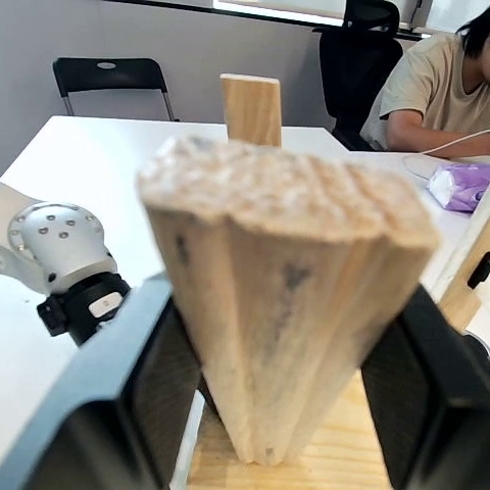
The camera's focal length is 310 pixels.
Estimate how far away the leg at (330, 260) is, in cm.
6.3
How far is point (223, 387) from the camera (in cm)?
8.5
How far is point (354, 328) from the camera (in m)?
0.07
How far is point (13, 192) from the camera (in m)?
0.24
